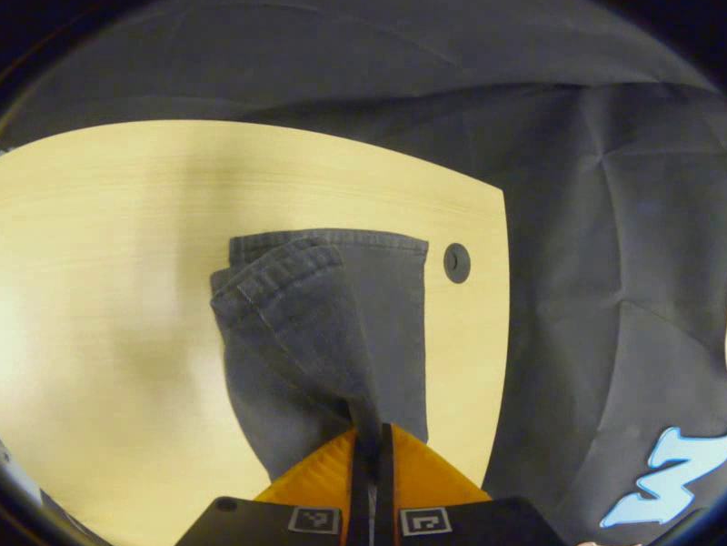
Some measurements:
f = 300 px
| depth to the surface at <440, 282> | 0.38 meters. |
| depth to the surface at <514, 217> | 0.70 meters. |
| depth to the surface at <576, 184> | 0.56 meters. |
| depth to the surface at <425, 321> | 0.37 meters. |
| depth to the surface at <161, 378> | 0.19 meters. |
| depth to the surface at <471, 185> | 0.44 meters. |
